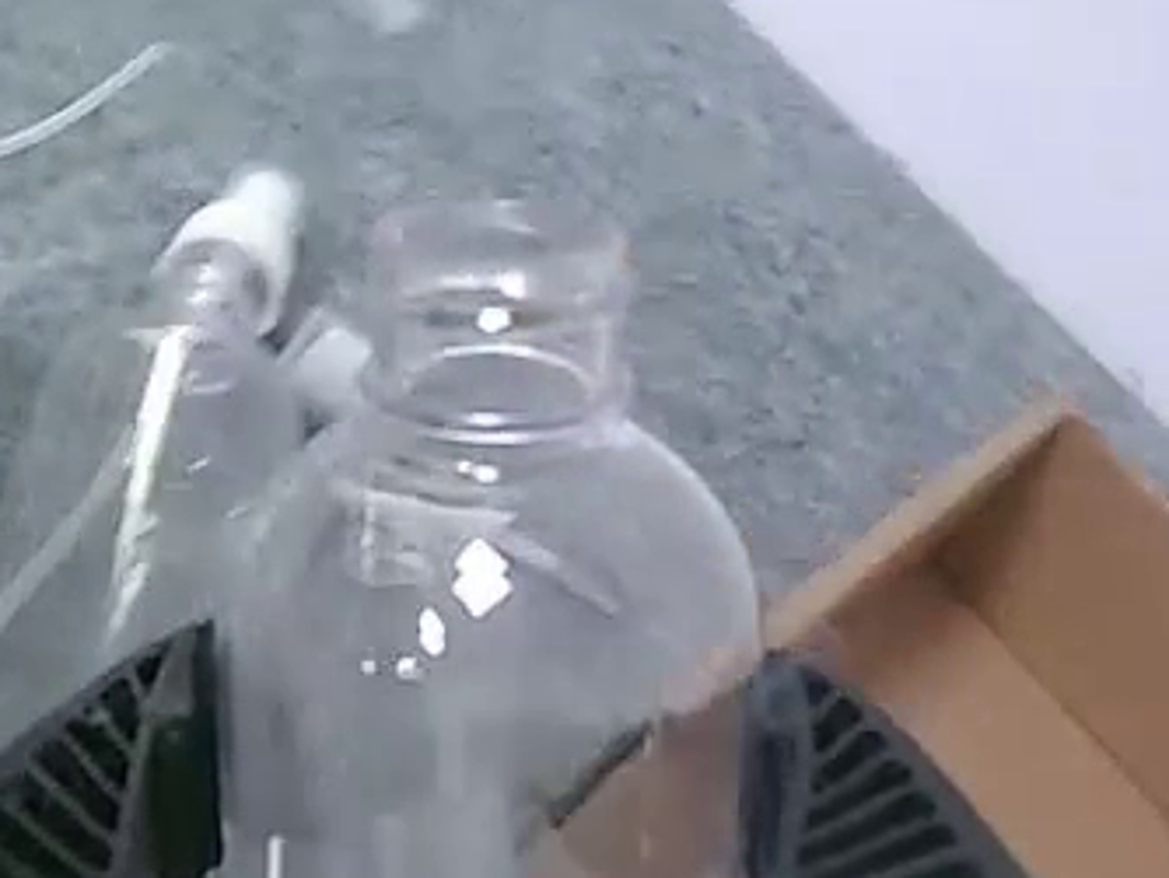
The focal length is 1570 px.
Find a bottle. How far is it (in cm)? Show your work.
Pixel: (491, 648)
Edges: (229, 704), (733, 704)
Size in the image = 733 - 229 = 504 px
Physical size ≈ 4.0 cm
Distance = focal length × physical size / size in the image = 1570 × 4.0 / 504 = 12.5 cm
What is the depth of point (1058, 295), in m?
0.464
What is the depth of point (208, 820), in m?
0.127
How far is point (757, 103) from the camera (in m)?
0.464
